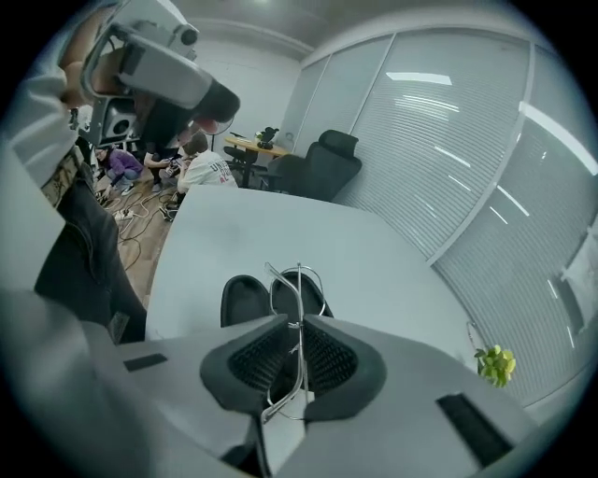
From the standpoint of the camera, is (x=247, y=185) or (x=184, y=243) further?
(x=247, y=185)

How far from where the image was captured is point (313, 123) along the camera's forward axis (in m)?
1.39

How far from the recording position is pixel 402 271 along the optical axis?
40.7cm

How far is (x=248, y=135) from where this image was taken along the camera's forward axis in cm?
216.1

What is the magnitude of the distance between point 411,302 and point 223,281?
1.454ft

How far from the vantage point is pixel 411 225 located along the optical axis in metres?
0.66

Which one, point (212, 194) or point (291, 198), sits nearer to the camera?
point (212, 194)

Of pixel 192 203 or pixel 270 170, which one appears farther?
pixel 270 170

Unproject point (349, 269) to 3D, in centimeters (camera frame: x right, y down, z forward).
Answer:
(12.1, 6.6, 32.2)

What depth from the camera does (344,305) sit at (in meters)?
0.24

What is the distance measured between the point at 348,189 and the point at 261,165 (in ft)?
8.08

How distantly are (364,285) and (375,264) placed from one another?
111 mm

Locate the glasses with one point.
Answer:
(299, 280)

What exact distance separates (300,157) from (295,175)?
166mm

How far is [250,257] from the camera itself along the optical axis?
0.25 meters

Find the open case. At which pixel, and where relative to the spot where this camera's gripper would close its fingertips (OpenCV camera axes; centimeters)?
(243, 300), offset (-6.5, 2.3, 6.1)

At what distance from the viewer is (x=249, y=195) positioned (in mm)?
427

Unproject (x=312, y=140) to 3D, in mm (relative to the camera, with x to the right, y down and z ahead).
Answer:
(153, -1171, 1424)

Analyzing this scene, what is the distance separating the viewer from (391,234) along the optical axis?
0.65 meters
